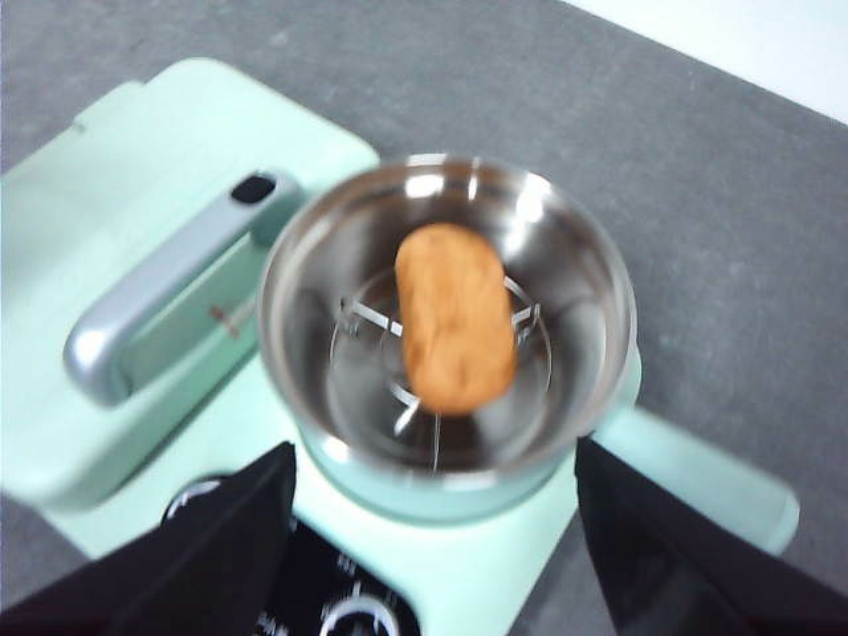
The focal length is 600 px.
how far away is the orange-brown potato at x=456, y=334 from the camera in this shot Approximately 0.243 m.
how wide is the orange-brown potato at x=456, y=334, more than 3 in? No.
